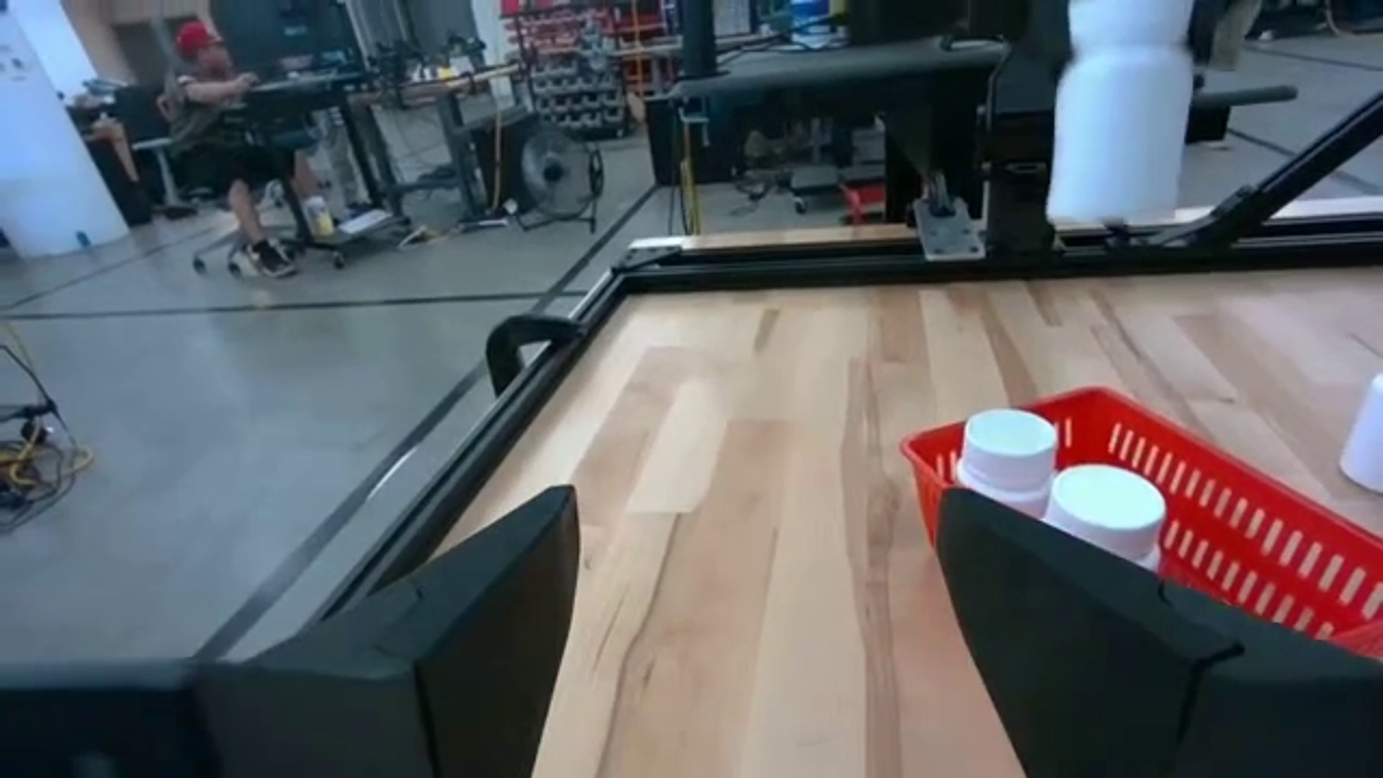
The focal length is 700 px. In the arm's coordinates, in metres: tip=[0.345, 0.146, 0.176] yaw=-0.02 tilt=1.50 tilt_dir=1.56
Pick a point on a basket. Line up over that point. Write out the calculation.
Basket: at (1265, 552)
Spot straight below the gripper: below the picture
Error right in the picture ≈ 0.190 m
Error up in the picture ≈ 0.129 m
Picture right, in the arm's axes = (cos(yaw), sin(yaw)) = (cos(-0.02), sin(-0.02)) = (1.000, -0.020)
Picture up, in the arm's axes = (-sin(yaw), cos(yaw)) = (0.020, 1.000)
Move = error right · picture right + error up · picture up = 0.190 · (1.000, -0.020) + 0.129 · (0.020, 1.000) = (0.193, 0.125) m
Target = tip + move = (0.345, 0.146) + (0.193, 0.125) = (0.538, 0.271) m
Distance to move = √(0.193² + 0.125²) = 0.230 m
Already lined up (within 0.02 m)? 0.230 ≥ 0.02, so no
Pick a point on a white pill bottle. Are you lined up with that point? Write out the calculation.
White pill bottle: at (1131, 72)
Spot straight below the gripper: below the picture
Error right in the picture ≈ 0.129 m
Error up in the picture ≈ 0.141 m
Picture right, in the arm's axes = (cos(yaw), sin(yaw)) = (cos(-0.02), sin(-0.02)) = (1.000, -0.020)
Picture up, in the arm's axes = (-sin(yaw), cos(yaw)) = (0.020, 1.000)
Move = error right · picture right + error up · picture up = 0.129 · (1.000, -0.020) + 0.141 · (0.020, 1.000) = (0.132, 0.138) m
Target = tip + move = (0.345, 0.146) + (0.132, 0.138) = (0.477, 0.284) m
Distance to move = √(0.132² + 0.138²) = 0.191 m
Lined up (within 0.02 m)? 0.191 ≥ 0.02, so no
